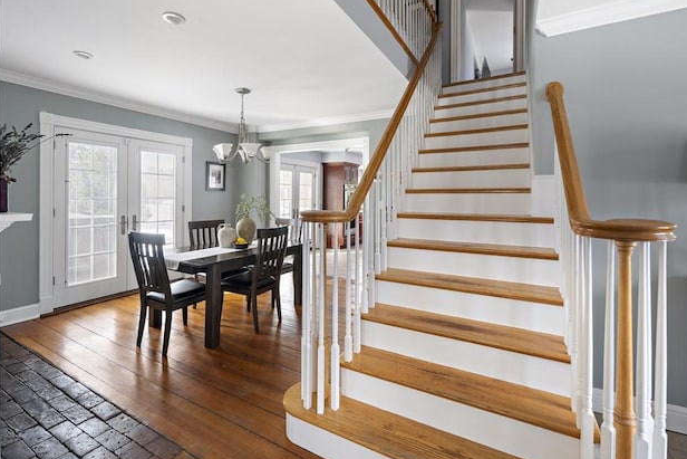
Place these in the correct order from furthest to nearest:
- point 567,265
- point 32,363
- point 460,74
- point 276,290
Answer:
point 460,74, point 276,290, point 32,363, point 567,265

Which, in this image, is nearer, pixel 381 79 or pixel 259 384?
pixel 259 384

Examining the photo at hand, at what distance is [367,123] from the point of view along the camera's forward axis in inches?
204

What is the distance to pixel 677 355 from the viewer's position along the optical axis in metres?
2.11

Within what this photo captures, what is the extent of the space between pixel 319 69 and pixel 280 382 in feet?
8.97

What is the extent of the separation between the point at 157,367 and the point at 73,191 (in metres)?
2.66

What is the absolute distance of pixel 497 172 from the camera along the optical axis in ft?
9.24

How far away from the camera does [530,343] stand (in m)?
1.66

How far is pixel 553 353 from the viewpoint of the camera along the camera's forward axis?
5.08 feet

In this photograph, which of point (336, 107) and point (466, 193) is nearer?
point (466, 193)

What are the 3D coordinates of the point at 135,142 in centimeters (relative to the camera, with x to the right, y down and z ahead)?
(-267, -112, 467)

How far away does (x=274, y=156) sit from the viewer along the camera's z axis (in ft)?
20.4

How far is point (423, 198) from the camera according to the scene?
2888mm

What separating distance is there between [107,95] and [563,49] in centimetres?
460

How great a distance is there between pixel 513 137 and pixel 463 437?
2.49m

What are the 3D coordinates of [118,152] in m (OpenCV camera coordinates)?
(-2.77, -0.95, 4.49)

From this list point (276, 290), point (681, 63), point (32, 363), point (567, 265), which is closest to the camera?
point (567, 265)

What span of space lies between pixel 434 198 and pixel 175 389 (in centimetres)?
225

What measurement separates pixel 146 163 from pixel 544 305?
4.90 metres

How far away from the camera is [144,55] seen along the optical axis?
10.1 ft

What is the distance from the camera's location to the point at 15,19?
2492 mm

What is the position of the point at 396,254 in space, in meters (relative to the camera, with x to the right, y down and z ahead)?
(0.36, 0.16, 2.44)
